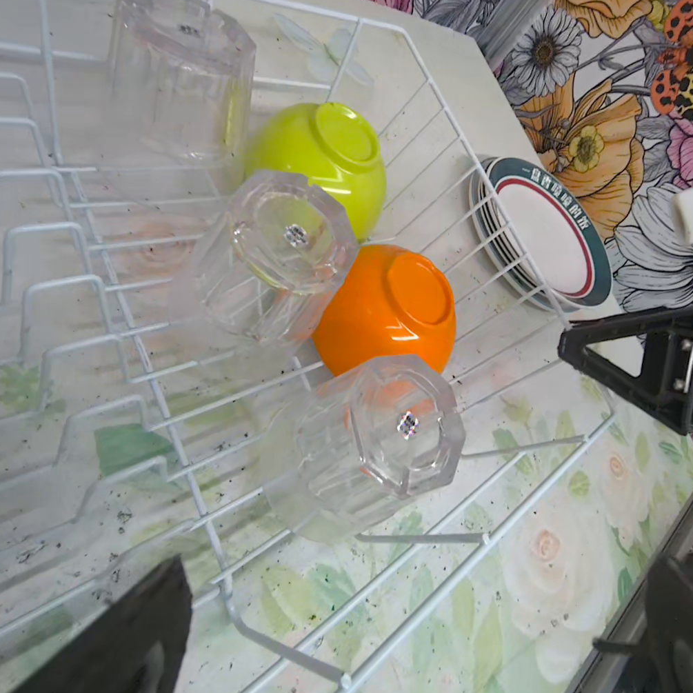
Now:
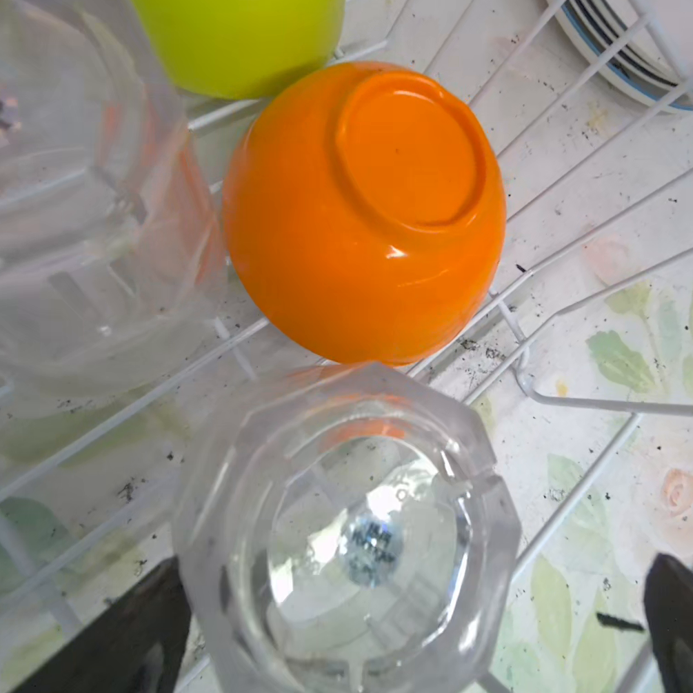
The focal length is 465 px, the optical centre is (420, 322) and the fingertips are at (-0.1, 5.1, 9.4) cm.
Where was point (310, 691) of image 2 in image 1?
[389, 463]
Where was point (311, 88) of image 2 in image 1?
[375, 251]
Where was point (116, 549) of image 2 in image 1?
[207, 482]
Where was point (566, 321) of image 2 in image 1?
[480, 415]
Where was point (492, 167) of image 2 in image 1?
[452, 305]
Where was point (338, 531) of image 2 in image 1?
[398, 416]
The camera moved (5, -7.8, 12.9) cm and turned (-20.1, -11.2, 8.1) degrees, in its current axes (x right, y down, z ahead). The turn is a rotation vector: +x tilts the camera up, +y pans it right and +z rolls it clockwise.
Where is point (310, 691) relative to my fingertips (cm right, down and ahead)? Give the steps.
Match in image 1: (389, 463)
Lens distortion: small
Corrected for the turn = (389, 463) rotated by (20.1, 11.2, -8.1) degrees = (488, 293)
Shift in y = 293 - 691 = -398 px
Pixels from centre = 293 - 322 = -29 px
Depth = (focal length · move down - pixels from centre · move ahead) / shift = (465 · (-7.8) - (-29) · 12.9) / (-398) = (-3627 - (-374.1)) / (-398) = -3252.9 / (-398) = 8.2 cm
Right of the camera ≈ -1.9 cm
Down from the camera ≈ 6.1 cm
From the fingertips = (right, down, depth) - fingertips = (-1.9, 6.1, 8.2) - (-0.1, 5.1, 9.4) = (-1.8, 1.0, -1.2) cm
Between the fingers? yes
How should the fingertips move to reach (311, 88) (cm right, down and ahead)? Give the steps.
Match in image 1: (375, 251)
Lens distortion: small
Corrected for the turn = (375, 251) rotated by (20.1, 11.2, -8.1) degrees = (444, 69)
Shift in x = 444 - 311 = 133 px
Pixels from centre = 444 - 420 = 24 px
Depth = (focal length · move right - pixels from centre · move ahead) / shift = (465 · 5 - 24 · 12.9) / 133 = (2325 - 309.6) / 133 = 2015.4 / 133 = 15.2 cm
Right of the camera ≈ -3.5 cm
Down from the camera ≈ -7.1 cm
From the fingertips = (right, down, depth) - fingertips = (-3.5, -7.1, 15.2) - (-0.1, 5.1, 9.4) = (-3.4, -12.2, 5.8) cm
Between the fingers? no
